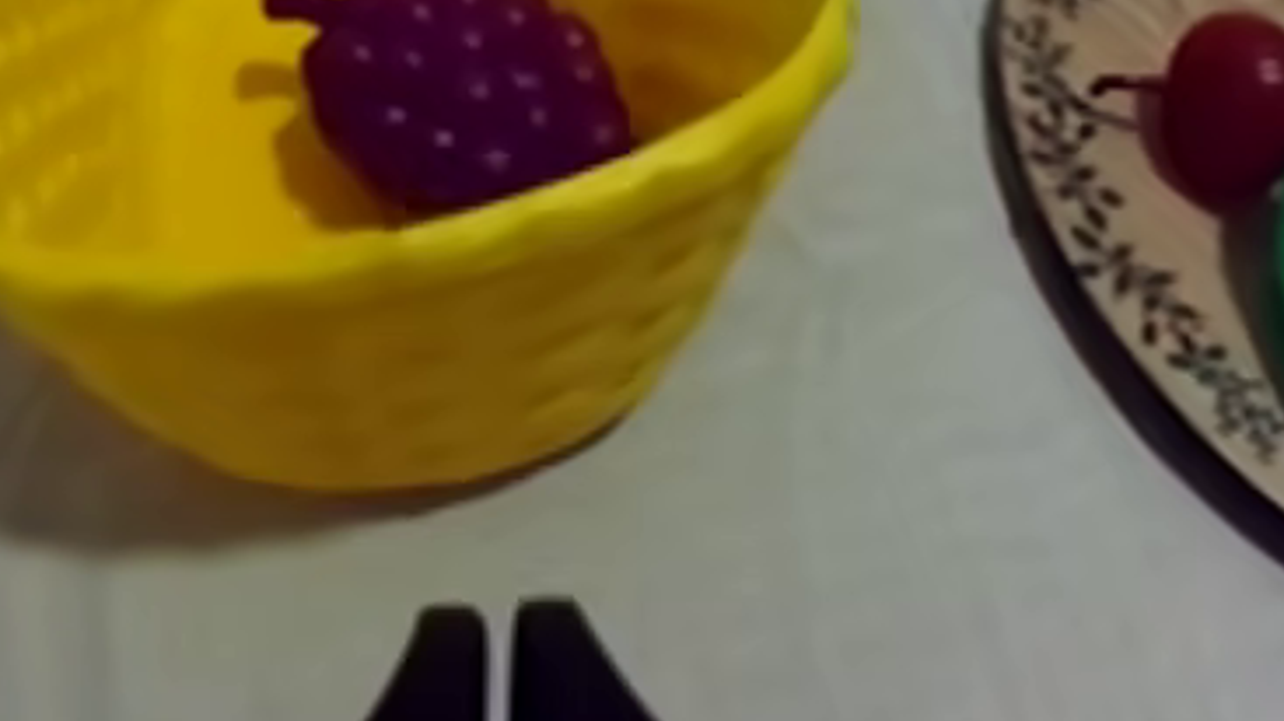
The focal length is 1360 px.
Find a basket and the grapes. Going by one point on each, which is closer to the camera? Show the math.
Basket: pixel (334, 355), depth ~ 24.8 cm
Grapes: pixel (460, 85), depth ~ 32.7 cm
Comparison: 24.8 < 32.7
Closer to the camera: basket
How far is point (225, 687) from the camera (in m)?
0.304
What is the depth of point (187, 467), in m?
0.335
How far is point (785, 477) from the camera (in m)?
0.320
